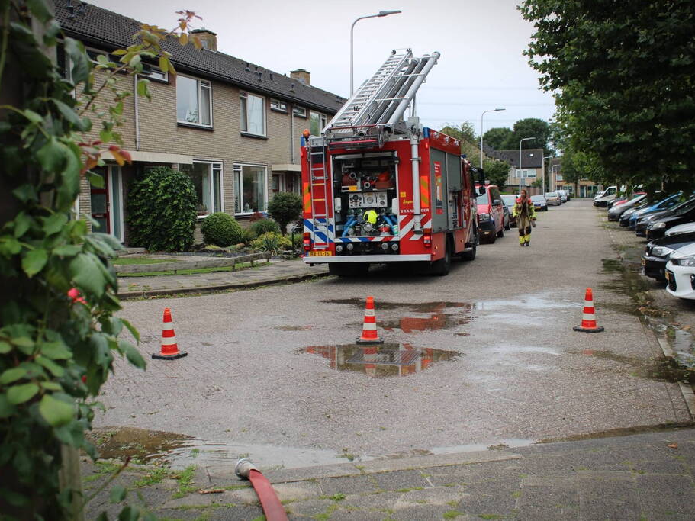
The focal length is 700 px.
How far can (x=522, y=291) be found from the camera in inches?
532

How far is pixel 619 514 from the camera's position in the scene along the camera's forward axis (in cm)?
386

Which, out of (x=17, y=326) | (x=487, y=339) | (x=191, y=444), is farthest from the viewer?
(x=487, y=339)

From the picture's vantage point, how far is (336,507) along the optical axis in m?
4.06

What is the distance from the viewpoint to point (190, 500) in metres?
4.15

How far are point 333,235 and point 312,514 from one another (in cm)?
1082

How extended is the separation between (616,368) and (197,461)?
4.66 m

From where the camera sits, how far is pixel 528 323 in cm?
1017

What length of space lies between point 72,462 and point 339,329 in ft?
23.8

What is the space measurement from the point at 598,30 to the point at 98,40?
40.7ft

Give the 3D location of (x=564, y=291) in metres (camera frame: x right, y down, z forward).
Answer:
(4.12, 0.60, 13.38)

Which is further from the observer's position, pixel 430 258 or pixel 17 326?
pixel 430 258

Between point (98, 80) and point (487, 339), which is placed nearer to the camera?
point (487, 339)

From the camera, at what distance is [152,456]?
5.10 metres

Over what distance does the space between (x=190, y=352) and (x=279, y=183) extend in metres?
21.9

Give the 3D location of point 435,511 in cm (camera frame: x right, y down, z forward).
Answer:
(50, 142, 397)

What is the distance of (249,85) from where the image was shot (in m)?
25.5

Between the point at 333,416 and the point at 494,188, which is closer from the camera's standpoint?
the point at 333,416

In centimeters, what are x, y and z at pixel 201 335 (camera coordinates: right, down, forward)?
(-197, 100, 945)

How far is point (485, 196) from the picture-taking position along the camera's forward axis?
27078 mm

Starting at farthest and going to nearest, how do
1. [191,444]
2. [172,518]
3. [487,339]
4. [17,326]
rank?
[487,339], [191,444], [172,518], [17,326]

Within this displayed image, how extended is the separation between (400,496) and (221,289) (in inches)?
408

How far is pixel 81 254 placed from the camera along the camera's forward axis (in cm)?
197
